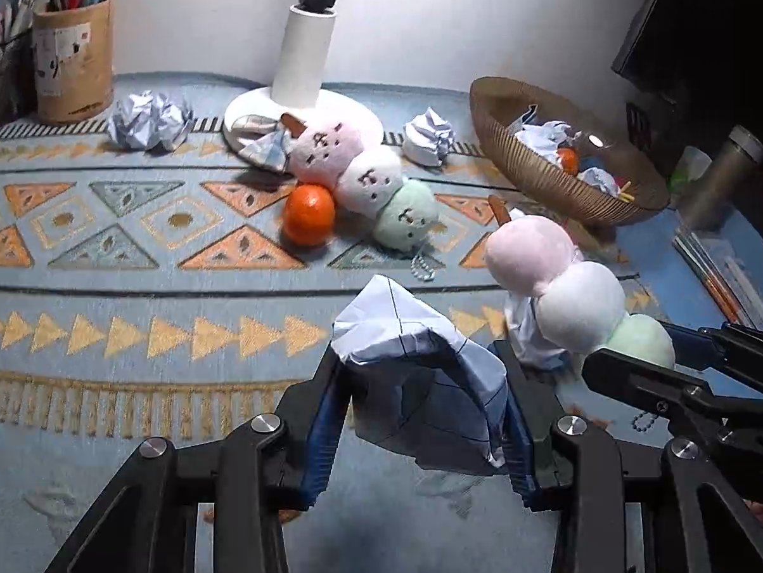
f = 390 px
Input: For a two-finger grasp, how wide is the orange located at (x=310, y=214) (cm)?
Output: 3.5 centimeters
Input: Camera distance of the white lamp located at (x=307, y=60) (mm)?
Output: 329 millimeters
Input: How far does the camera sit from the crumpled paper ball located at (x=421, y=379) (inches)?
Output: 3.9 inches
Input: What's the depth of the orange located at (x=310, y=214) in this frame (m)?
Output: 0.238 meters
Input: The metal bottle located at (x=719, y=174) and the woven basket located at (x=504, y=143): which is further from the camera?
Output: the metal bottle
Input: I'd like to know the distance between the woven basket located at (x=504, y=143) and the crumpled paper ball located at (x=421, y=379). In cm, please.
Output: 28.7 centimeters
